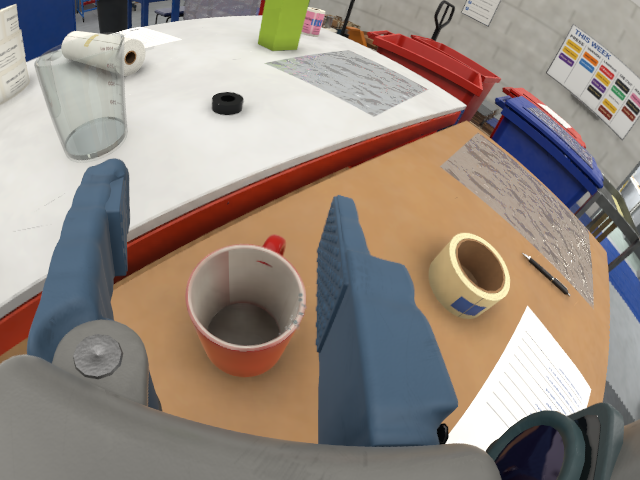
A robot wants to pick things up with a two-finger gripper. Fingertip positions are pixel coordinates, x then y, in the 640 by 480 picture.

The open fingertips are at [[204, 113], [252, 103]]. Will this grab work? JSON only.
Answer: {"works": true}

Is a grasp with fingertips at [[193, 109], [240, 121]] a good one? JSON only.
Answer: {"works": false, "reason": "misses"}

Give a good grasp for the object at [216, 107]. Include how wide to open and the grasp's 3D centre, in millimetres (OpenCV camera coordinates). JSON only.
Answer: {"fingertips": [[205, 105], [248, 107]], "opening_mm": 72, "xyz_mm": [-151, -218, 434]}

